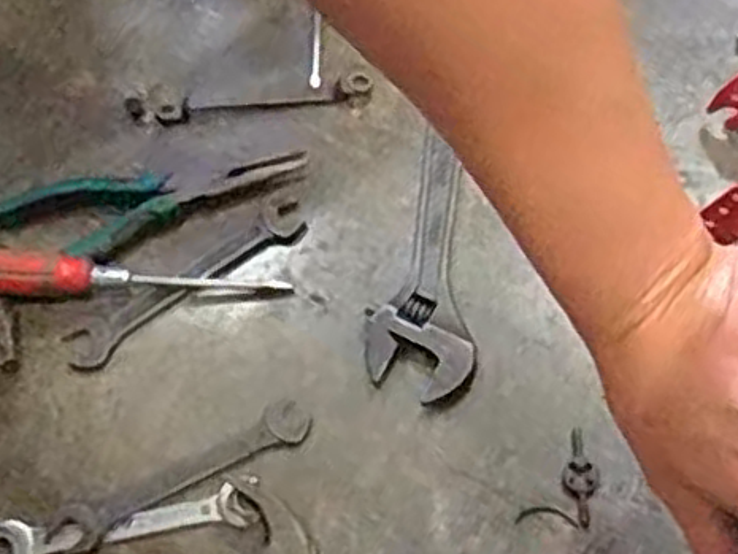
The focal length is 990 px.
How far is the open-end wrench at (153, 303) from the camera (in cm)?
59.5
